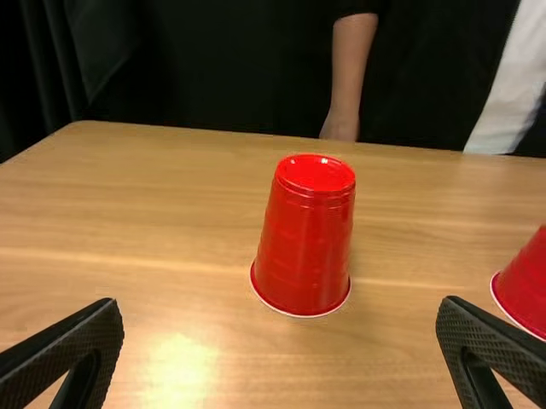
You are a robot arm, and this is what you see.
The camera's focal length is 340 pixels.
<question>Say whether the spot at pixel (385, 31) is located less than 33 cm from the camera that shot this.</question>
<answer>No</answer>
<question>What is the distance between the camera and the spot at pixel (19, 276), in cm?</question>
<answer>29.2 cm</answer>
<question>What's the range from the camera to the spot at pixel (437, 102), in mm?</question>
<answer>608 mm</answer>
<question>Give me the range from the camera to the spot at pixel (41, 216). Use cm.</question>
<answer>36.4 cm</answer>
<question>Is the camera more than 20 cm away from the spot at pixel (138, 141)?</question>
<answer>Yes</answer>
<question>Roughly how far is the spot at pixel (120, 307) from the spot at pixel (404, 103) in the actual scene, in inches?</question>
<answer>22.5 in</answer>
